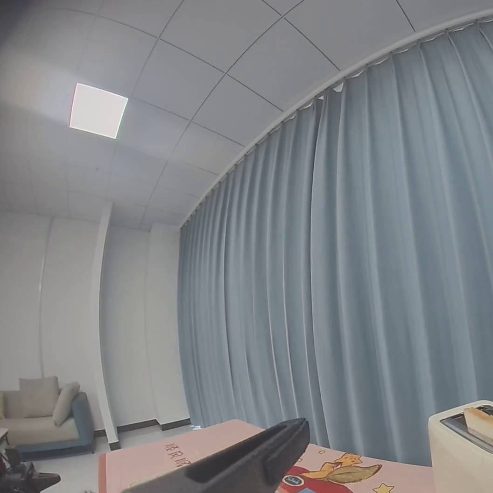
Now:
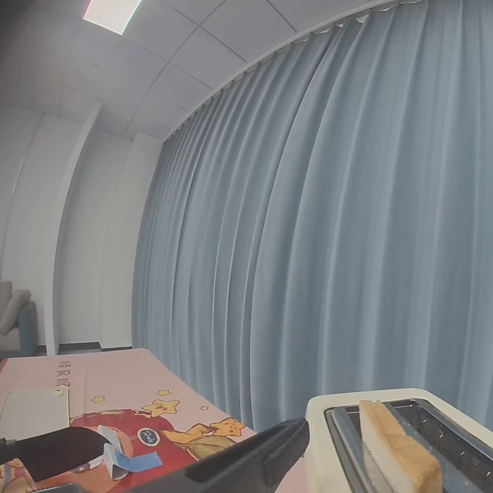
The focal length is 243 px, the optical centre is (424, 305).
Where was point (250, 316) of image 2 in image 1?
[315, 371]
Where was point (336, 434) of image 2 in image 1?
[454, 429]
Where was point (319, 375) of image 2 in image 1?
[386, 412]
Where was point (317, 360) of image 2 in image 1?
[382, 397]
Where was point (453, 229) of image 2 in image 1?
[474, 271]
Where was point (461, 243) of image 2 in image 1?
[482, 281]
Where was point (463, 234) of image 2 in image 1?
[483, 273]
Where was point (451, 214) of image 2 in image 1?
[469, 259]
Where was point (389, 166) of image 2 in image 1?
[409, 228]
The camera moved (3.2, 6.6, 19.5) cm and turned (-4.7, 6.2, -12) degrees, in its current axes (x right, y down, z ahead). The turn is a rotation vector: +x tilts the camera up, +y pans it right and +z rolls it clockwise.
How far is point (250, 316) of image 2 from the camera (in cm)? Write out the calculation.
Match in image 1: (315, 371)
Lens distortion: too large to triangulate
Depth ≈ 98.8 cm
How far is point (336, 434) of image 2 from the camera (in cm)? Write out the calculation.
Match in image 1: (454, 429)
Lens distortion: too large to triangulate
Depth ≈ 15.2 cm
